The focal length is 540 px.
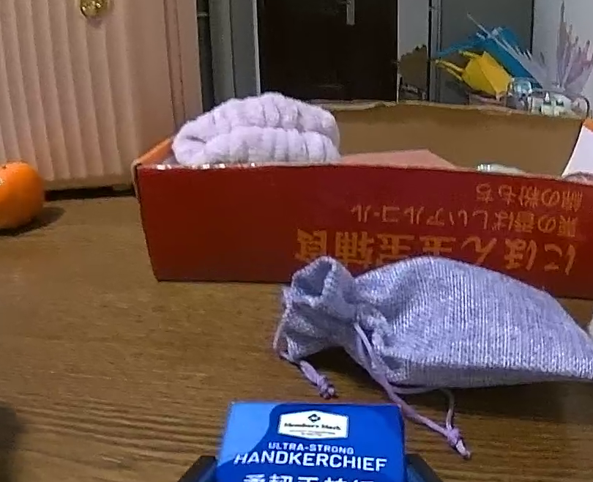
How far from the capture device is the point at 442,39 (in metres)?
2.730

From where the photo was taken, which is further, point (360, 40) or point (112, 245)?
point (360, 40)

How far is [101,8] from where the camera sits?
1.338 feet

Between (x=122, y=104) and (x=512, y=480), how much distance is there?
407 millimetres

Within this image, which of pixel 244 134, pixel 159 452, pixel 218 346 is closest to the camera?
pixel 159 452

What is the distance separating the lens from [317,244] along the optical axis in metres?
0.294

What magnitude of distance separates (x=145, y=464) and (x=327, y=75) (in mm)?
4755

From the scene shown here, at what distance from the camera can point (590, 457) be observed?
0.174 meters

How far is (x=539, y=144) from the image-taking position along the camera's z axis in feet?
1.532

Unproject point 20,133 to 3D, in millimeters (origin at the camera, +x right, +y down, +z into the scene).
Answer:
(-257, -110, 463)

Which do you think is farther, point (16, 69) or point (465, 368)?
point (16, 69)

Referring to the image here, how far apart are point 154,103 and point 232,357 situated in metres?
0.288

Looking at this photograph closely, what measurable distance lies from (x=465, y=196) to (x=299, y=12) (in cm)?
464.3

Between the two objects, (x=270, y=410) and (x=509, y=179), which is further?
(x=509, y=179)

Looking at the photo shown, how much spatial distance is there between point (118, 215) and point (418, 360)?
0.308 meters

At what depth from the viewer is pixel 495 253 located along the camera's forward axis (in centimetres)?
28.1

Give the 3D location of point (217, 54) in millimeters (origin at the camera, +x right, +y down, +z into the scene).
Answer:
(-584, -1400, 3874)

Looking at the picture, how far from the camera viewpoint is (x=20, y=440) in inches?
7.69

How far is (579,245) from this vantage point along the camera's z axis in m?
0.272

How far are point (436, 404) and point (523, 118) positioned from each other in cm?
34.6

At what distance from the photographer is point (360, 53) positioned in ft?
14.876

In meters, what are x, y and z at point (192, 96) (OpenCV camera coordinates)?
(-0.104, -0.148, 0.534)

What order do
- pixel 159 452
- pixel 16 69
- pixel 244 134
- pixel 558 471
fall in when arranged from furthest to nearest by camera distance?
pixel 16 69 → pixel 244 134 → pixel 159 452 → pixel 558 471
